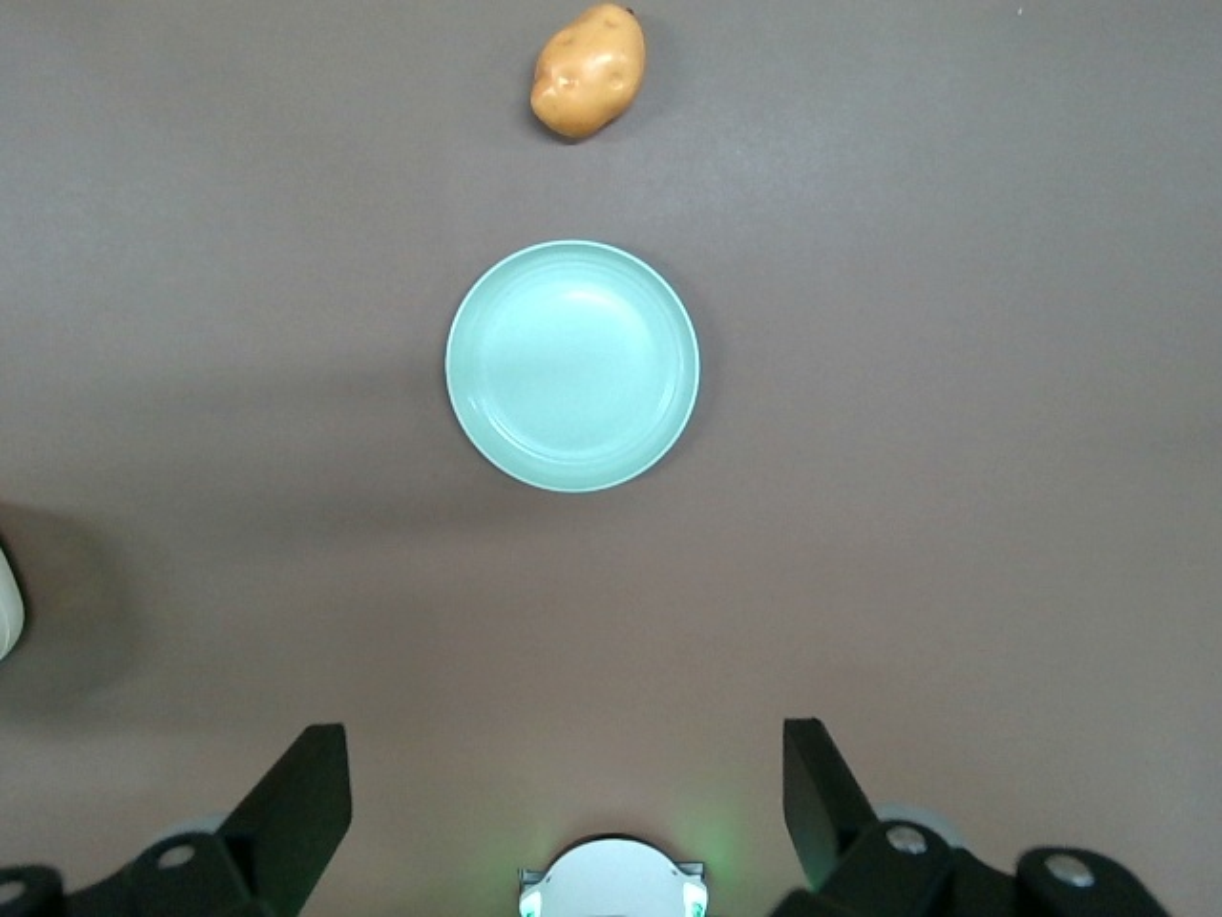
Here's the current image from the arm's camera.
The orange potato is how far from the camera, in inches? No need to be exact.
19 in
Planning a pinch grasp on the pale green plate: how wide is it, in inches? No need to be exact.
8 in
